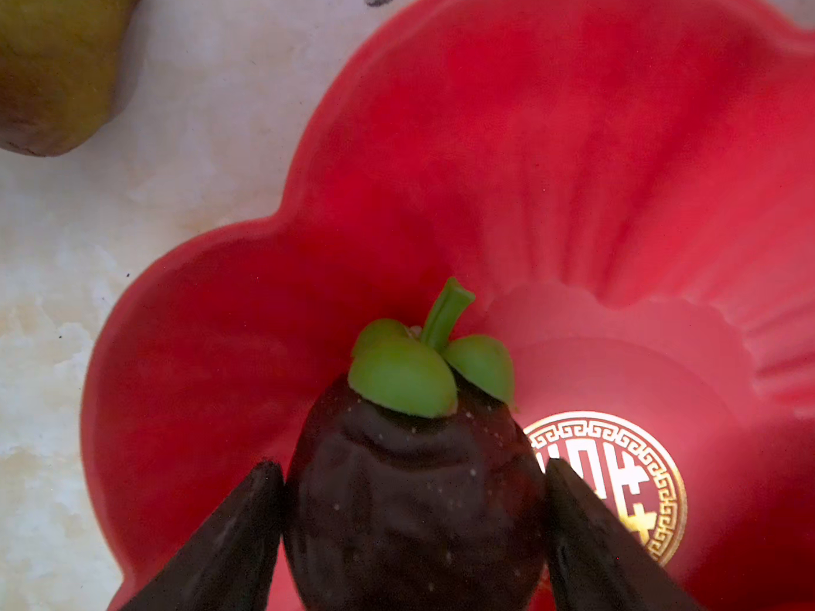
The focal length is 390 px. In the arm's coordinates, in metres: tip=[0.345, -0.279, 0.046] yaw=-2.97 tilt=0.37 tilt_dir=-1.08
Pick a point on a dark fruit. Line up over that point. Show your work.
Dark fruit: at (416, 540)
Spot straight below the gripper: (405, 485)
Offset right in the picture: about 0.005 m
Offset up in the picture: about 0.005 m, ignoring height (the point only appears below the landing spot because of the viewpoint)
Picture right, in the arm's axes = (cos(yaw), sin(yaw)) = (cos(-2.97), sin(-2.97)) = (-0.985, -0.171)
Picture up, in the arm's axes = (-sin(yaw), cos(yaw)) = (0.171, -0.985)
Move = offset right * picture right + offset up * picture up = 0.005 * (-0.985, -0.171) + 0.005 * (0.171, -0.985) = (-0.004, -0.006) m
New position = tip + move = (0.345, -0.279) + (-0.004, -0.006) = (0.341, -0.285) m
Distance to move = sqrt((-0.004)^2 + (-0.006)^2) = 0.007 m
Already lined up (within 0.02 m)? 0.007 < 0.02, so yes
